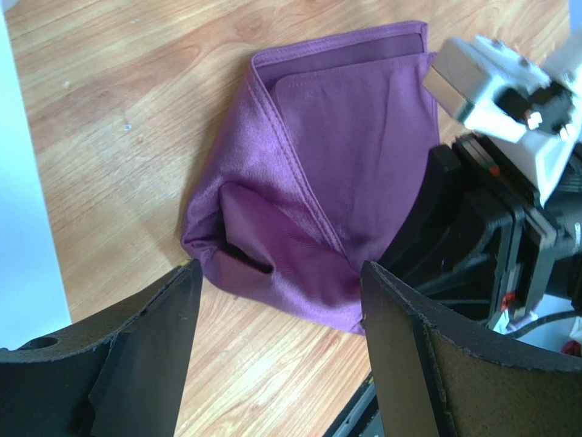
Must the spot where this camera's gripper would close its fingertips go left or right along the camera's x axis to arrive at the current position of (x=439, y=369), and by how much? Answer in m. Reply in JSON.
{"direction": "right", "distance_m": 0.032}

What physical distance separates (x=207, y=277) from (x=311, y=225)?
70 millimetres

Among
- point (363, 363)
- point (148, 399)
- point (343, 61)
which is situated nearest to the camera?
point (148, 399)

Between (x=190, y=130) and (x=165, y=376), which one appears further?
(x=190, y=130)

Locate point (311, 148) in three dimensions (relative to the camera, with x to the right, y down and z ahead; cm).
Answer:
(1.3, -4.3, 24.2)

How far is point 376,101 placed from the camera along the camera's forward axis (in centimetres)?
27.2

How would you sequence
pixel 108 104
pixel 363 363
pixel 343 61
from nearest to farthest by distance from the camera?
1. pixel 108 104
2. pixel 343 61
3. pixel 363 363

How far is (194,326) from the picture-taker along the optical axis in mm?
137

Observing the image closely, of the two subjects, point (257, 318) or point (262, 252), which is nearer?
point (262, 252)

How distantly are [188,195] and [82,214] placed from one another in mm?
49

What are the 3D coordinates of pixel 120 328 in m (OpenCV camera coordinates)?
(-0.037, 0.023, 0.083)

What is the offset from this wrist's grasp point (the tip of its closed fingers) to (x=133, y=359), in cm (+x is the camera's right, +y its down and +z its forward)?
(-2.9, 0.9, -6.8)

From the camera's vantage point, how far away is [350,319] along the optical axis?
0.768 ft

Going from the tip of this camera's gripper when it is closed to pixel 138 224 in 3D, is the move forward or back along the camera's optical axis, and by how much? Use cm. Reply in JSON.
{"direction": "forward", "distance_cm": 3.0}

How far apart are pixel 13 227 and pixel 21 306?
28 millimetres

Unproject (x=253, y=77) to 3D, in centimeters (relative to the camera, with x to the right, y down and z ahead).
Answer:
(-1.9, -7.1, 19.9)

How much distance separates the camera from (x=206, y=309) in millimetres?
209

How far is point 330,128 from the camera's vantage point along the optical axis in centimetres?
24.9

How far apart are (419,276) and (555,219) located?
6.9cm

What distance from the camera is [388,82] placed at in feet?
0.91

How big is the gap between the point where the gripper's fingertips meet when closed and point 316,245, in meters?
0.09

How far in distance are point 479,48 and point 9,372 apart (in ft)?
0.59

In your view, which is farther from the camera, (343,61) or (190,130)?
(343,61)

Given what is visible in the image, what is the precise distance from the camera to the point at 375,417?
12.93 inches

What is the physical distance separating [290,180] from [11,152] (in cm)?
13.1

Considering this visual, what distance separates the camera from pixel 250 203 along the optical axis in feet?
0.68

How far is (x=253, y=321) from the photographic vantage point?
9.07 inches
